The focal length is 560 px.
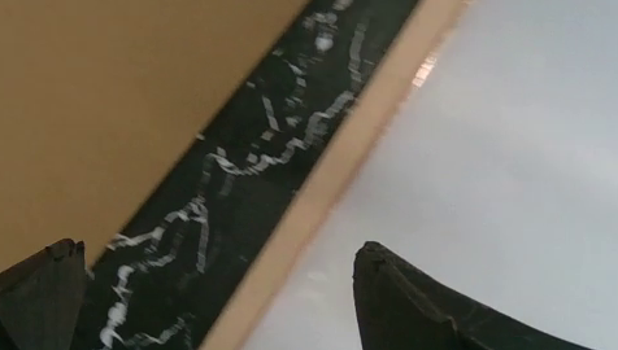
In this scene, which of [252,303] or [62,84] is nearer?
[252,303]

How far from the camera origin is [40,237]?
32.2 cm

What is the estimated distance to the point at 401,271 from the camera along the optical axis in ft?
0.393

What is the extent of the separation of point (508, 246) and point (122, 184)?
0.667 feet

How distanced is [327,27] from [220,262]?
0.446 feet

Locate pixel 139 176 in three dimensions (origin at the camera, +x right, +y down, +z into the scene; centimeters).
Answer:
(-9.5, 0.1, 30.7)

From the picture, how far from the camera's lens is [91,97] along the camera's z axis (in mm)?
309

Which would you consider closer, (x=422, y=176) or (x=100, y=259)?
(x=422, y=176)

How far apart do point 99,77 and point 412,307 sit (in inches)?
10.19

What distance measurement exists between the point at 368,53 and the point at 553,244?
0.410ft

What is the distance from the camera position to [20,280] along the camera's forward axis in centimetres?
10.2

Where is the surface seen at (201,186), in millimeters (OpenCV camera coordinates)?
(-59, 6, 304)

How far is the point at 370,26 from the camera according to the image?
282 mm

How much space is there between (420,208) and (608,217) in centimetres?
8.2

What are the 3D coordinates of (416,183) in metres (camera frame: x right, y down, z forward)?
(0.051, 0.004, 0.283)

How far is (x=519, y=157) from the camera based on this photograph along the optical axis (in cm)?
27.3

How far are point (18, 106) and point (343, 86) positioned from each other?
19.2cm

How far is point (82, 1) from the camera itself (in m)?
0.306

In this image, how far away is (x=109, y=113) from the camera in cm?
30.7

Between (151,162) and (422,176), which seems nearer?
(422,176)

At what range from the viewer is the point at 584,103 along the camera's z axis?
267 millimetres
